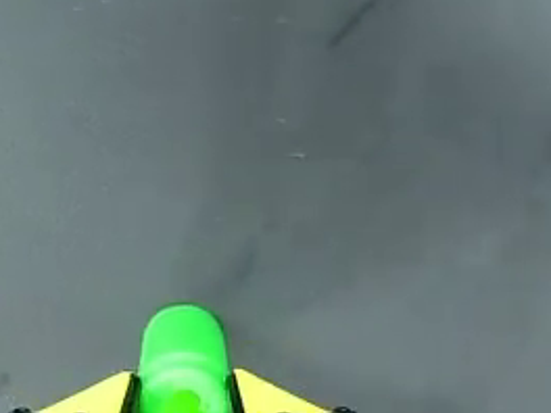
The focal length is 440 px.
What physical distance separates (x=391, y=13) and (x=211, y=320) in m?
0.14

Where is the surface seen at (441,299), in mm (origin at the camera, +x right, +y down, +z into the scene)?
(69, 37, 170)

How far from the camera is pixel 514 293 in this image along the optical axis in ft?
0.58

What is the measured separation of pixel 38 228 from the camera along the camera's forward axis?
0.14m

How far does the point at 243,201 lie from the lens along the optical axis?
0.16 m

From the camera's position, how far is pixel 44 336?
0.15 meters

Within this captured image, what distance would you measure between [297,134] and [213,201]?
3.8 centimetres

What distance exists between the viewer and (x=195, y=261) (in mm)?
155

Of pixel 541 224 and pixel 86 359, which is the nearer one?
pixel 86 359

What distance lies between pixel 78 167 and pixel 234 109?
0.06 metres

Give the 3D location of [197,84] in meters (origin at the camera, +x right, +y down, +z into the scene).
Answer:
(-0.027, -0.044, 0.152)

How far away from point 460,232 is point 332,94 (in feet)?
0.25

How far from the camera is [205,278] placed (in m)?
0.15

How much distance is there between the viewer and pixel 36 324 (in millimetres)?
146

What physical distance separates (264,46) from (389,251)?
89 mm

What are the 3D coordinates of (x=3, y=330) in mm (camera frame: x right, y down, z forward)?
(-105, 49, 144)

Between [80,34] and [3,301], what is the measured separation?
0.354 ft

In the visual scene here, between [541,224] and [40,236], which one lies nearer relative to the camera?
[40,236]

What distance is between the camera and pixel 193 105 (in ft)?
0.50

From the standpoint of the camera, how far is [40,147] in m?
0.14

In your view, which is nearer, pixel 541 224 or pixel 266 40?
pixel 266 40
